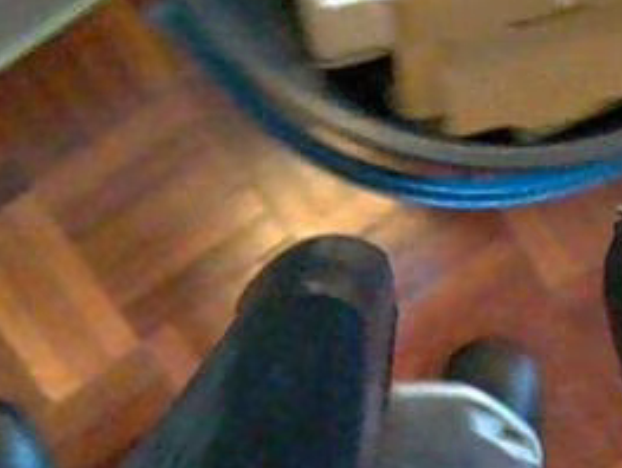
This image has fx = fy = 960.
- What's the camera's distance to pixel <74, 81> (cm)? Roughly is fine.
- Approximately 71 centimeters.
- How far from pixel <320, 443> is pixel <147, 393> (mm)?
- Approximately 668 millimeters.
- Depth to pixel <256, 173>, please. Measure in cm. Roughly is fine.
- Approximately 70 centimeters.
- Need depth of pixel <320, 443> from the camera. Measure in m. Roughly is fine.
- Approximately 0.06 meters.
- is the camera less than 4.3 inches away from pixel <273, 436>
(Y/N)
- Y.
